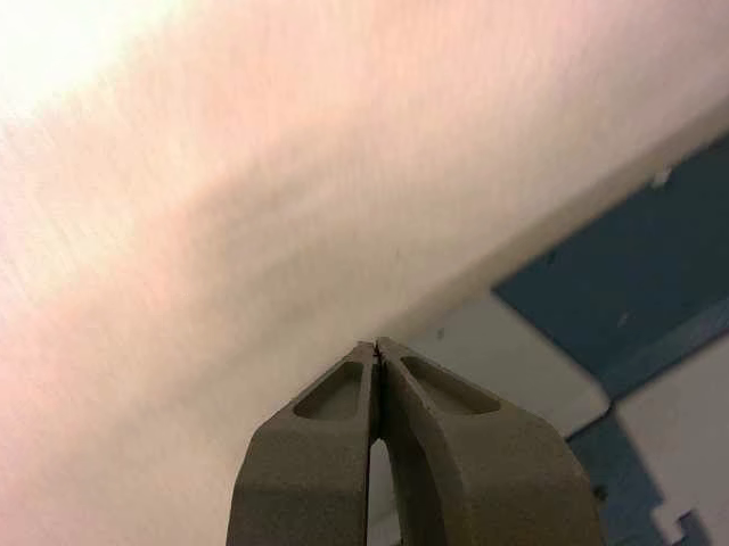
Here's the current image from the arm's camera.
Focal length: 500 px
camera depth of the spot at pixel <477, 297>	21 cm.
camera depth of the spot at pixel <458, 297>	21 cm.
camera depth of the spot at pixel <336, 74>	18 cm.
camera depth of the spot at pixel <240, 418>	21 cm.
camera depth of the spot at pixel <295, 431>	8 cm.
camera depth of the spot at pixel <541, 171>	20 cm.
